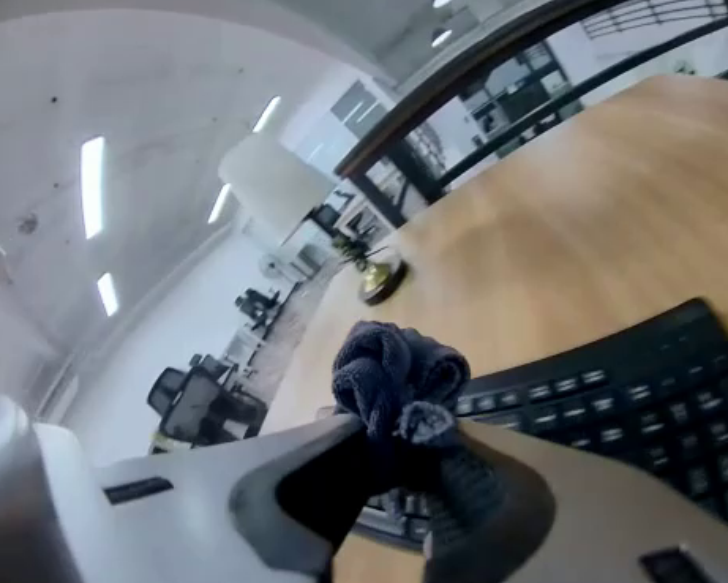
1. I want to know how far the cloth at (395, 379) is from the camera. Use m.
Around 0.093 meters.
2. quick q: the surface at (452, 188) farther from cam than the surface at (592, 293)? Reply YES or NO.
YES.
3. Okay, the surface at (580, 272) versus the surface at (419, 163): which one's closer to the camera?
The surface at (580, 272).
4. what is distance between the surface at (452, 188) and the cloth at (395, 379)
Use m.
Around 0.678 meters.
5. Does the surface at (521, 163) appear closer to the camera than the surface at (248, 332) in this picture? Reply YES or NO.
YES.
